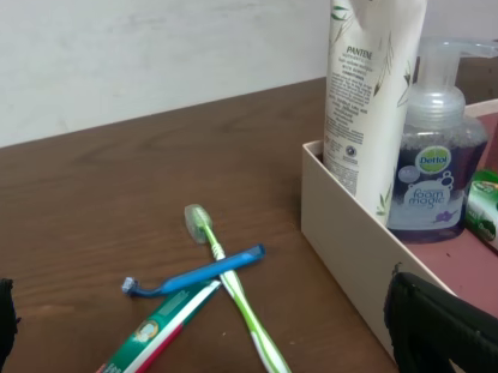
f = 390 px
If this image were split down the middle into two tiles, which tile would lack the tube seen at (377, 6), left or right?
left

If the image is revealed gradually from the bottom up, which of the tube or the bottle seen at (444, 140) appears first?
the bottle

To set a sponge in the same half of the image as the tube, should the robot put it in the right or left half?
right

